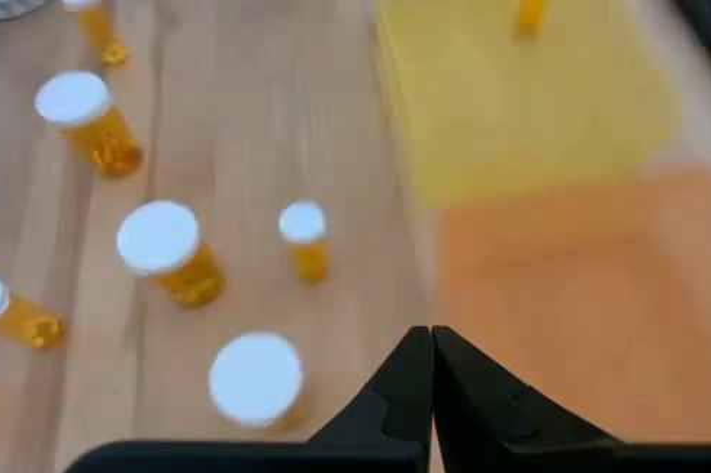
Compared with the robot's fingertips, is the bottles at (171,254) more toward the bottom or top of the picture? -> top
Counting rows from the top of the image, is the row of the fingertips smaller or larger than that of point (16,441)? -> smaller
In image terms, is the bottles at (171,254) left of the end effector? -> yes
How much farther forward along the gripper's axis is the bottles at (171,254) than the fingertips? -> ~14.7cm
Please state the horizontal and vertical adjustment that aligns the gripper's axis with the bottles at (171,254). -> left: 12.6cm and down: 3.0cm
